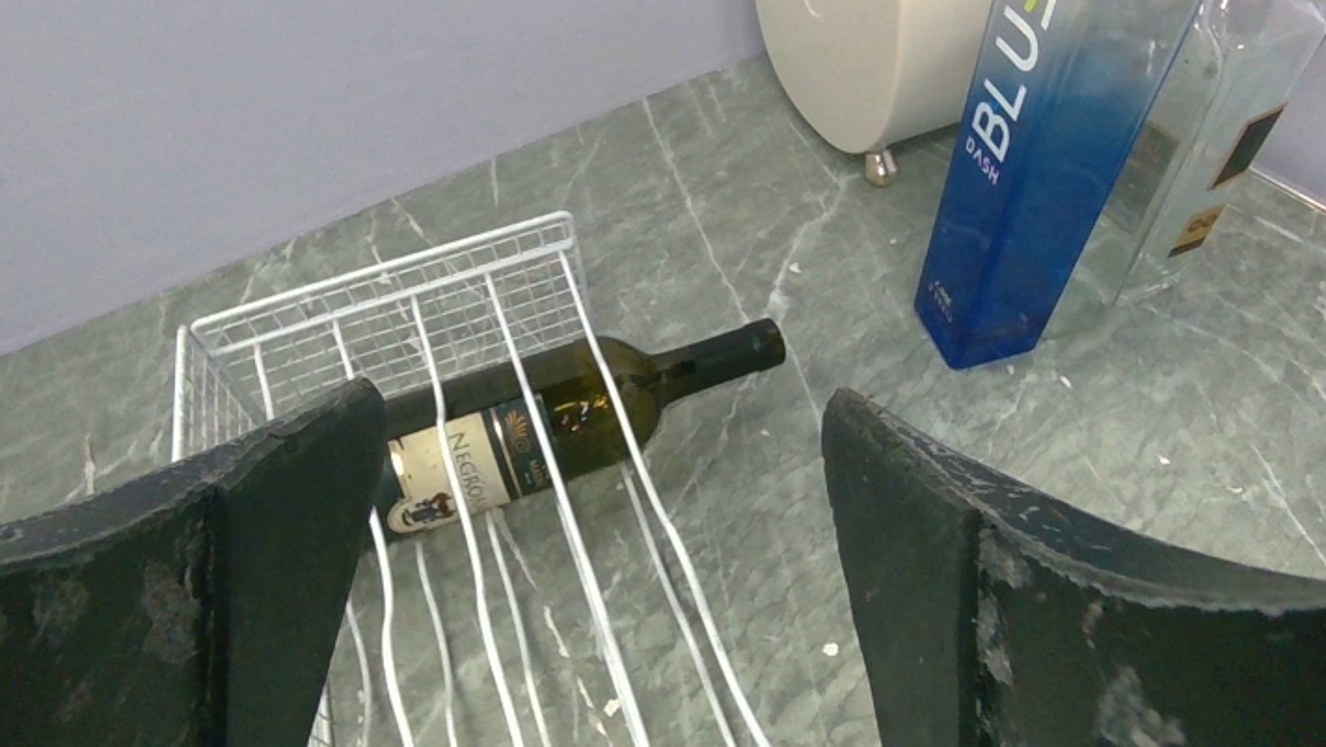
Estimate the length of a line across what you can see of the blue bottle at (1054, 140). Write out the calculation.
Actual size ≈ 8.4 cm
Edge pixels: (965, 110), (1124, 164)
Apparent size = √((1124 − 965)² + (164 − 110)²) = 168 px
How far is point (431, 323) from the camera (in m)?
0.580
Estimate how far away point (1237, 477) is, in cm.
43.8
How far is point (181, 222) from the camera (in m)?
0.610
